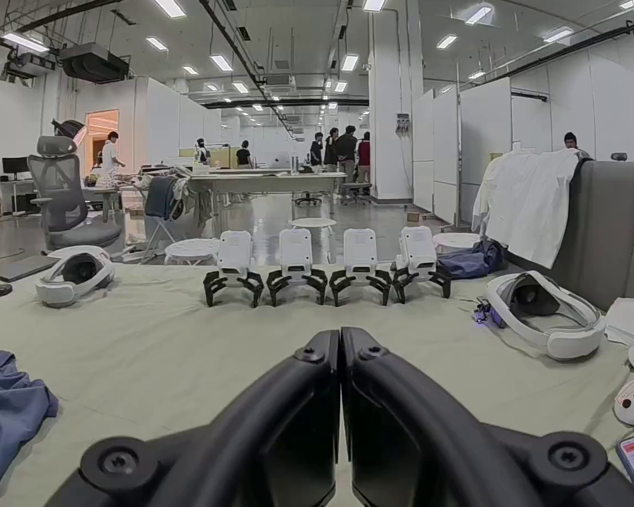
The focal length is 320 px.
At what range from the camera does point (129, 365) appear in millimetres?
518

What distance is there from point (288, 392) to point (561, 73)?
29.796 feet

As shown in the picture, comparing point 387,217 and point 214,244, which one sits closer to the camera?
point 214,244

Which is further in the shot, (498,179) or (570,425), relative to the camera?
(498,179)

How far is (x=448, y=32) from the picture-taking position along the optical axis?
576.0 centimetres

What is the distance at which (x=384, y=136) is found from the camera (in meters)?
5.750

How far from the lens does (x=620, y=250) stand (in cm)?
48.0

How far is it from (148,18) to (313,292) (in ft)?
26.045

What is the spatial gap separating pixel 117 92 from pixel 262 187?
20.850ft

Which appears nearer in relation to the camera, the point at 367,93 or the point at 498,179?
the point at 498,179

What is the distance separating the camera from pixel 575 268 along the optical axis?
2.072 feet

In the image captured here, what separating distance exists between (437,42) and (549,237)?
762.4cm

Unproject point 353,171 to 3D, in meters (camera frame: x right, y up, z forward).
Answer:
(0.792, 1.757, 6.595)

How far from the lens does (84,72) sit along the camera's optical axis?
198.65 inches

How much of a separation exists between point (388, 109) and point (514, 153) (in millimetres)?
5424

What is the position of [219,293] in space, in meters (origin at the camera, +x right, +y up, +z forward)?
(-0.281, -0.121, 0.898)

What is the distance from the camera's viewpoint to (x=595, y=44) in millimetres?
3934

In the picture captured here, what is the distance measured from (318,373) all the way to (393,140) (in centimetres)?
625.6

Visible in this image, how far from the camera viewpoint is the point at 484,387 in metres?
0.440

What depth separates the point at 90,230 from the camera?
193.5 cm

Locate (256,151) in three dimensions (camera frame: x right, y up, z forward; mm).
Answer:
(-1489, 2410, 7249)

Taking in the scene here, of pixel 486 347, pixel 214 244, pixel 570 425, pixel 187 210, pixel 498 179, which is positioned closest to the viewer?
pixel 570 425

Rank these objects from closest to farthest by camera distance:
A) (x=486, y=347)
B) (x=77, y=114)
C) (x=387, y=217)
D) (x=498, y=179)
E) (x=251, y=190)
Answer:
(x=486, y=347), (x=498, y=179), (x=251, y=190), (x=387, y=217), (x=77, y=114)
